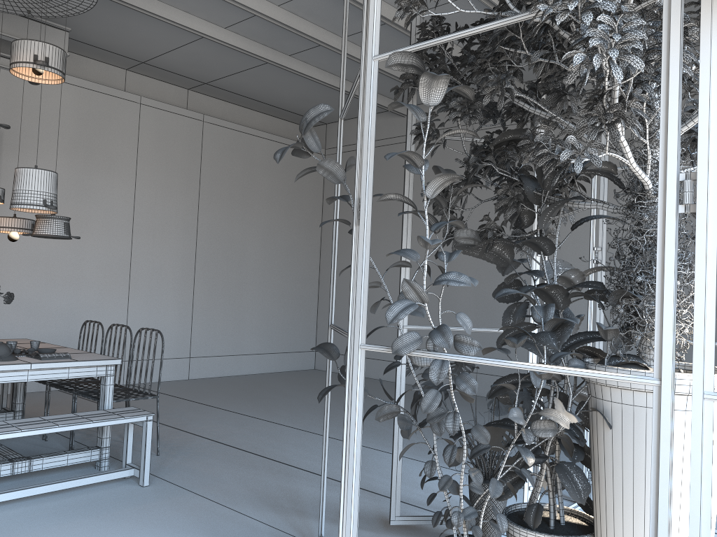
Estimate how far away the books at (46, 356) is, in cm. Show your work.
Edges: (27, 355), (71, 356)
Real size ≈ 30.5 cm
Size in pixels = √((71 - 27)² + (356 - 355)²) = 44 px
Focal length ≈ 620 px
Depth = focal length · real size / size in pixels = 620 · 30.5 / 44 = 429.8 cm
